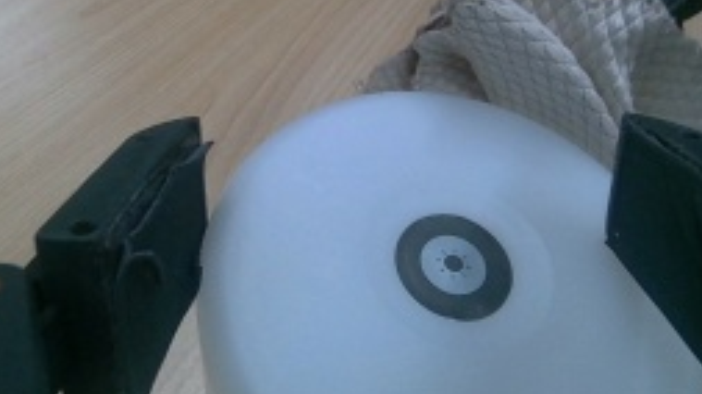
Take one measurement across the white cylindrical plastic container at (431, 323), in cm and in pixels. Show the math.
Actual span ≈ 5.9 cm
Opposite edges: (206, 273), (625, 273)
Span in the image = 625 − 206 = 419 px
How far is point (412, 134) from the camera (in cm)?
9.6
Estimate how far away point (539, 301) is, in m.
0.081
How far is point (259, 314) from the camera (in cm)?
7.4
